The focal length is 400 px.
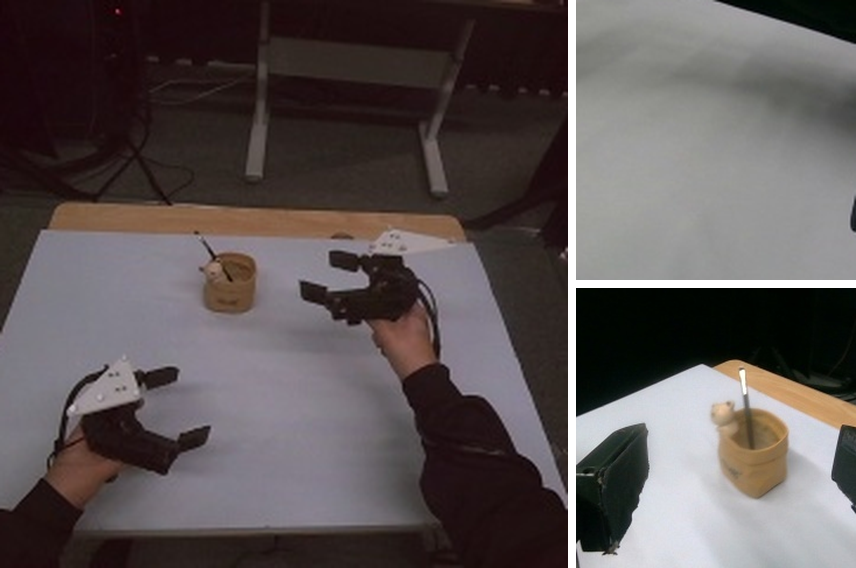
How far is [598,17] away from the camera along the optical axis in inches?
16.72

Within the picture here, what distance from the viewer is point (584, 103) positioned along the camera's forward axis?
284 mm

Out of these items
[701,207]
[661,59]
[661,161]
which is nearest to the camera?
[701,207]

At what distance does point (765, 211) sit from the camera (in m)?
0.248

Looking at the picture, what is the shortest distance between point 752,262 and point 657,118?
0.130 metres

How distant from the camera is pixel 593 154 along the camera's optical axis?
243 mm

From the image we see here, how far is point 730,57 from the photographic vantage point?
0.418 metres

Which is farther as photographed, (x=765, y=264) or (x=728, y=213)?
(x=728, y=213)

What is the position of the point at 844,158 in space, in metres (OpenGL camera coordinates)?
(0.091, -0.013, -0.321)

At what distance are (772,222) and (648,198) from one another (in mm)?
73

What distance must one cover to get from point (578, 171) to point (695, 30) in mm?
279

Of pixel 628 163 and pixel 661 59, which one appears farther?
pixel 661 59

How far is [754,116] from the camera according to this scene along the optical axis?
33.6cm

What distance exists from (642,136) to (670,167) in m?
0.035

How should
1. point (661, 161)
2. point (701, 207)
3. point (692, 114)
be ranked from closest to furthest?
point (701, 207)
point (661, 161)
point (692, 114)

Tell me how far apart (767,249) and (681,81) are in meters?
0.178

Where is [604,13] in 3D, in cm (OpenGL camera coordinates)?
(-12.5, 14.4, -43.4)

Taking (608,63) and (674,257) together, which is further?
(608,63)

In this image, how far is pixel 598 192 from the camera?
218 mm

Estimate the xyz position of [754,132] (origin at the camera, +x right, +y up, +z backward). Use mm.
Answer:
(27, 6, -315)

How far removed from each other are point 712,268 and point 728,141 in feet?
0.372

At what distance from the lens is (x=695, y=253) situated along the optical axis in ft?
0.678

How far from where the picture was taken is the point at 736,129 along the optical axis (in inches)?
12.33
